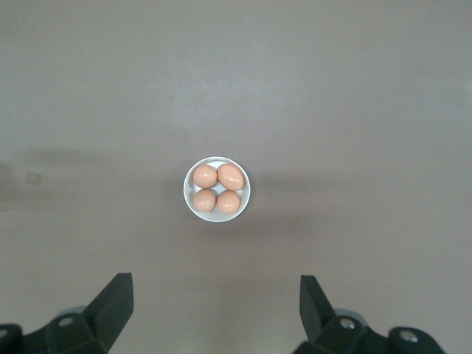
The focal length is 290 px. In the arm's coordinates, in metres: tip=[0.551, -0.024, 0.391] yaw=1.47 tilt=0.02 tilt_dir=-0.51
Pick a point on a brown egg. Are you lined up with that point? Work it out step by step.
Brown egg: at (230, 176)
Going straight down, the gripper lands at: (231, 185)
Error right in the image ≈ -0.002 m
Error up in the image ≈ 0.015 m
Image right, in the arm's axes = (cos(yaw), sin(yaw)) = (cos(1.47), sin(1.47)) = (0.101, 0.995)
Image up, in the arm's axes = (-sin(yaw), cos(yaw)) = (-0.995, 0.101)
Move = error right × image right + error up × image up = -0.002 × (0.101, 0.995) + 0.015 × (-0.995, 0.101) = (-0.015, 0.000) m
Goal = tip + move = (0.551, -0.024) + (-0.015, 0.000) = (0.536, -0.024) m
Length of the move = √((-0.015)² + 0.000²) = 0.015 m
Lined up (within 0.02 m)? 0.015 < 0.02, so yes
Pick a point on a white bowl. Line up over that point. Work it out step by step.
White bowl: at (215, 215)
Going straight down, the gripper lands at: (231, 185)
Error right in the image ≈ -0.029 m
Error up in the image ≈ -0.056 m
Image right, in the arm's axes = (cos(yaw), sin(yaw)) = (cos(1.47), sin(1.47)) = (0.101, 0.995)
Image up, in the arm's axes = (-sin(yaw), cos(yaw)) = (-0.995, 0.101)
Move = error right × image right + error up × image up = -0.029 × (0.101, 0.995) + (-0.056) × (-0.995, 0.101) = (0.053, -0.035) m
Goal = tip + move = (0.551, -0.024) + (0.053, -0.035) = (0.604, -0.059) m
Length of the move = √(0.053² + (-0.035)²) = 0.064 m
Lined up before the move (within 0.02 m)? 0.064 ≥ 0.02, so no
